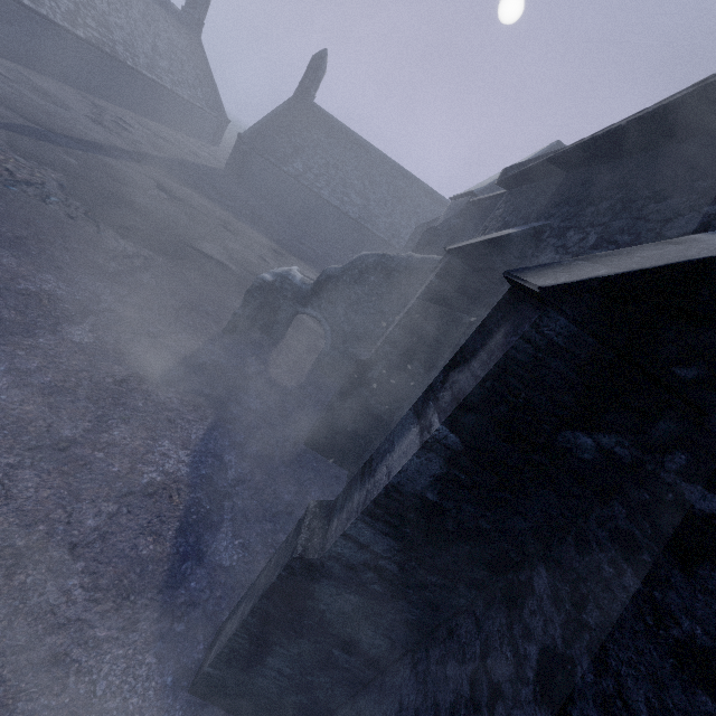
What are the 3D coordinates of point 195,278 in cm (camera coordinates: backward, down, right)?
(-1100, -246, -500)

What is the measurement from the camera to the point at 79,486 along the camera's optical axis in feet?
14.7

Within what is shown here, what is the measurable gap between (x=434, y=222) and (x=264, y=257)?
1206cm

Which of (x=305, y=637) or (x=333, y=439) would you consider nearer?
(x=305, y=637)

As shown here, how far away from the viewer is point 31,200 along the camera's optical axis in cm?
924

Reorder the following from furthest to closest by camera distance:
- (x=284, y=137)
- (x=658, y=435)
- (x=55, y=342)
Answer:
1. (x=284, y=137)
2. (x=55, y=342)
3. (x=658, y=435)

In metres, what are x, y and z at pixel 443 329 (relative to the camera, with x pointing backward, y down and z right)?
(-6.33, -0.50, 1.51)

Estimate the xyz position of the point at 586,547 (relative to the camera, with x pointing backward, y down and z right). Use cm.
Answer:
(-210, 111, 134)

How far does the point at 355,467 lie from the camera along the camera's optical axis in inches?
290

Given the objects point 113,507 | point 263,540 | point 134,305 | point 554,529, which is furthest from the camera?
point 134,305

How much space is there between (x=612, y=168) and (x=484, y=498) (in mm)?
4839

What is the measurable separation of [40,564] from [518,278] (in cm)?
517

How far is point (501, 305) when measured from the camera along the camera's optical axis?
7.74 ft

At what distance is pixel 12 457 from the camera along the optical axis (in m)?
4.31

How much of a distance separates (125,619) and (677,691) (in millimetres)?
4532

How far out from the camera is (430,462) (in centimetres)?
226

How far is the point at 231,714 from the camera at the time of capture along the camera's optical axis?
3568mm

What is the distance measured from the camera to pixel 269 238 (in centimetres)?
2038

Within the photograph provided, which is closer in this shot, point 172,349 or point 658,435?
point 658,435

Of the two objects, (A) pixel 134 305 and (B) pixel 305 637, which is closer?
(B) pixel 305 637

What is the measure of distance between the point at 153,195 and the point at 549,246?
16.0m

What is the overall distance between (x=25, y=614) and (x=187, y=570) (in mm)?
1476

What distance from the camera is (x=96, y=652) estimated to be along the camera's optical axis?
3391 mm
